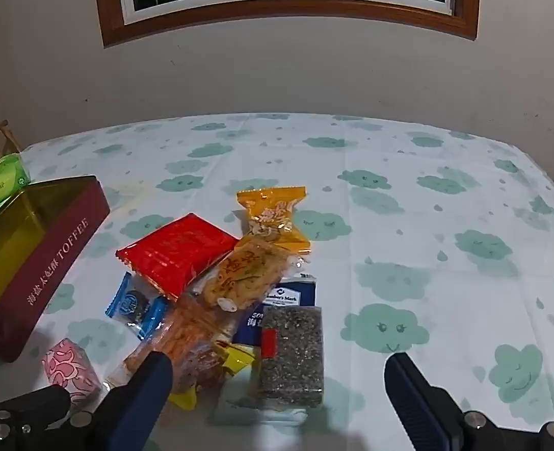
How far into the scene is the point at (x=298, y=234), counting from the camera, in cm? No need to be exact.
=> 29cm
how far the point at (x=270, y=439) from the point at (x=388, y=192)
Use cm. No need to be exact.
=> 30cm
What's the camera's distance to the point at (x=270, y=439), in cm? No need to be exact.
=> 16cm
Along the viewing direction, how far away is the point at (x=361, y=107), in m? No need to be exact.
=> 1.18m
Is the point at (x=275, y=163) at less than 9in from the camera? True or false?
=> False
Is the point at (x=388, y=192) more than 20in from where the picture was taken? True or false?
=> False
